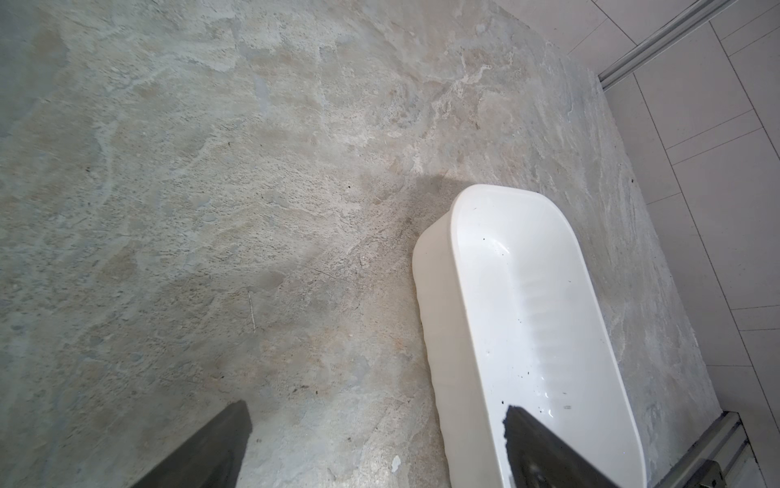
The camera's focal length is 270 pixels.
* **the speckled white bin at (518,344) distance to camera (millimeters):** 280
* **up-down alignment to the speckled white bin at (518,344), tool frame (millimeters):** 122 down
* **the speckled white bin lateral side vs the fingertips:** right
